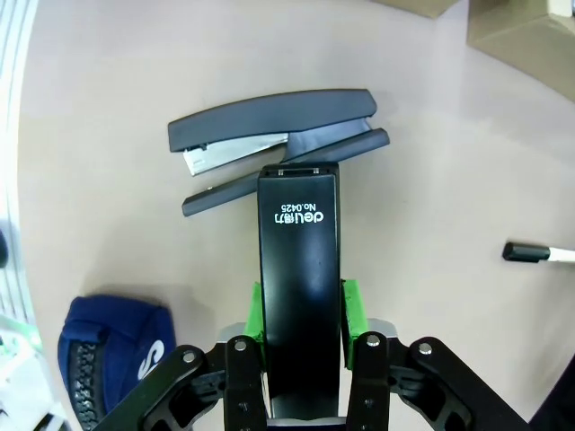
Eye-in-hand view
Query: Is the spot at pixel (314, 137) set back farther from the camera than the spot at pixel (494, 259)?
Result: Nope.
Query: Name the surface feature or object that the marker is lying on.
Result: The pale tabletop
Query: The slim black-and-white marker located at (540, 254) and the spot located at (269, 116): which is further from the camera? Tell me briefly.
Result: Farther: the slim black-and-white marker
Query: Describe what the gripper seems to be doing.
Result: Holding a black Deli-branded object over the table
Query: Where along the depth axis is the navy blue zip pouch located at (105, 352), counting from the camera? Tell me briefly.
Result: Maybe 0.165 metres.
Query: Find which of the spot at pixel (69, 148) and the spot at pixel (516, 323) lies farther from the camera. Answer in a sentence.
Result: The spot at pixel (516, 323) is further away.
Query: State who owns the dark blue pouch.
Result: Can't tell from the photo
